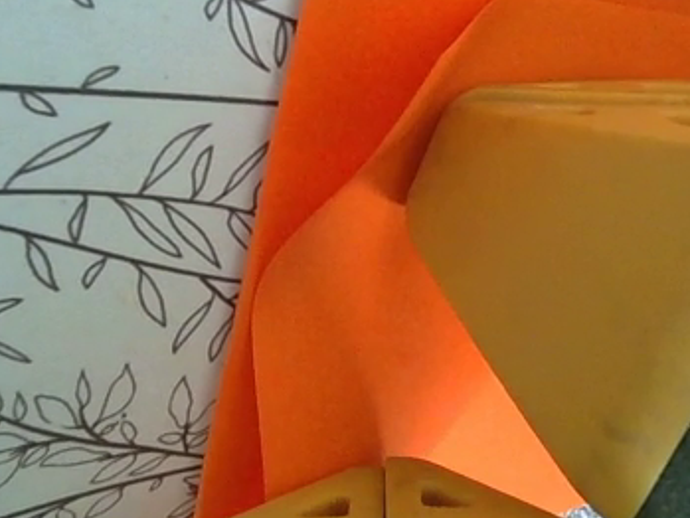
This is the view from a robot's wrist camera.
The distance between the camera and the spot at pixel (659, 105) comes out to 7.5 cm.
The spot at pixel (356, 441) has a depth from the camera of 9.9 cm.
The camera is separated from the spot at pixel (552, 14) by 8.6 cm.
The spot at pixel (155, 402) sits 8.4 cm from the camera.
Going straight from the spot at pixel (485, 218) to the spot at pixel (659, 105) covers 2.1 cm.
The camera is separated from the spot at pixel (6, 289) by 6.8 cm.
